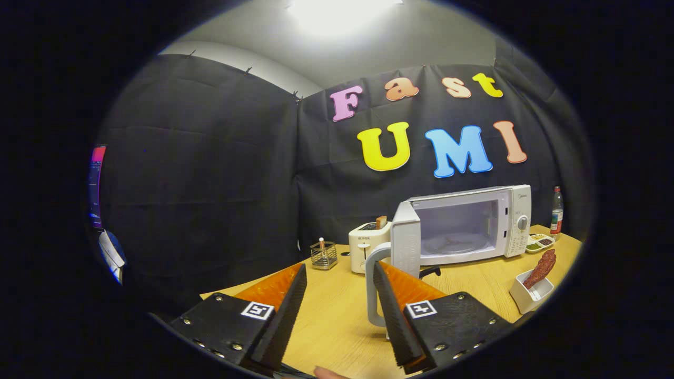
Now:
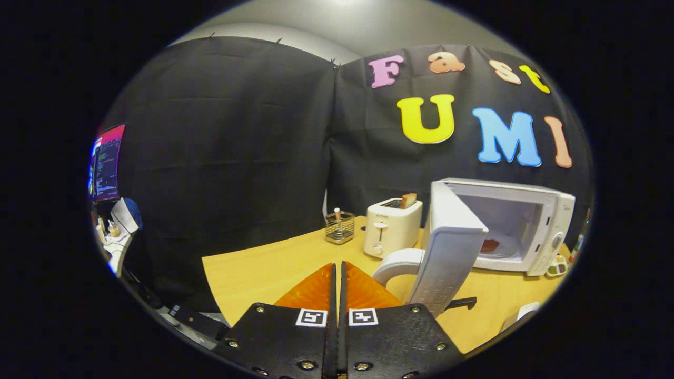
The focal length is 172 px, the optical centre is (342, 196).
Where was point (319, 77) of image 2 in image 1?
[284, 111]
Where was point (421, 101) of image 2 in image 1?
[379, 132]
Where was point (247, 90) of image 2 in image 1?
[219, 125]
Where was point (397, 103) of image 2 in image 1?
[358, 136]
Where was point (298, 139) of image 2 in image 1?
[267, 176]
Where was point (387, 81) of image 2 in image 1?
[347, 114]
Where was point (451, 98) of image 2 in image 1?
[405, 125]
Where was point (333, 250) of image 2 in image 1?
[322, 275]
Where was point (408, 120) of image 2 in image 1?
[369, 151]
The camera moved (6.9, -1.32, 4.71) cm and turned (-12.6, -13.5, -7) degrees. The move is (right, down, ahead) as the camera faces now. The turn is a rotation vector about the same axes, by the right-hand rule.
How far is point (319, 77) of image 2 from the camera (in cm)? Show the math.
Match in image 1: (284, 111)
Lens distortion: too large to triangulate
Depth by eye ≈ 90.5 cm
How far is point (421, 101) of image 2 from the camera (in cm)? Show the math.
Match in image 1: (379, 132)
Lens distortion: too large to triangulate
Depth by eye ≈ 71.2 cm
